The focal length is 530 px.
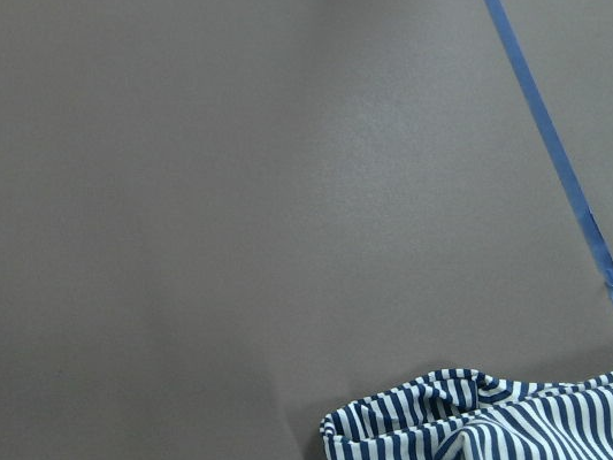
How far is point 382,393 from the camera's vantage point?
23.7cm

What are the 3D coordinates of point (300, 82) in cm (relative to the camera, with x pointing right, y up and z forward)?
(-0.3, 8.0, 29.0)

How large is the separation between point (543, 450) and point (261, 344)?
4.88 inches

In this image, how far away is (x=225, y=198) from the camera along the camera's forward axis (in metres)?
0.26

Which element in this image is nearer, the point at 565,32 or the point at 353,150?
the point at 353,150

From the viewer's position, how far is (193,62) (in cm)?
28.4

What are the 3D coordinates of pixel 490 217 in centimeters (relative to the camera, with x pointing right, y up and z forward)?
(9.5, 0.6, 27.9)

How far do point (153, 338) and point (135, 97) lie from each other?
0.408 feet

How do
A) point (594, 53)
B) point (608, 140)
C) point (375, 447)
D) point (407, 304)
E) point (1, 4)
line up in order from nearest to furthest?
1. point (375, 447)
2. point (407, 304)
3. point (1, 4)
4. point (608, 140)
5. point (594, 53)

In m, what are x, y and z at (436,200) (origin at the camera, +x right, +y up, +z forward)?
(0.067, 0.015, 0.277)

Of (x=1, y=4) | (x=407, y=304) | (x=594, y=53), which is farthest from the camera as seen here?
(x=594, y=53)

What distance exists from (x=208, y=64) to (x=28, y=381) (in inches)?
6.98

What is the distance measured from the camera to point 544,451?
22.0cm

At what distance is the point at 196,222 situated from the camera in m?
0.25

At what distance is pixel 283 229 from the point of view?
26.0cm

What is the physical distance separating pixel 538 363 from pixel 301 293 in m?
0.12

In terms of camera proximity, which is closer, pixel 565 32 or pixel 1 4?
pixel 1 4

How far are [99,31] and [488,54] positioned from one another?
0.22 m

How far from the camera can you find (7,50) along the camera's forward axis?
271 millimetres

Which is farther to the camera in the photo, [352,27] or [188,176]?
[352,27]

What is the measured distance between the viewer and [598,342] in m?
0.26

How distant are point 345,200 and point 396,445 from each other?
11.6 cm

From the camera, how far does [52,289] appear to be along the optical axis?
0.767 ft
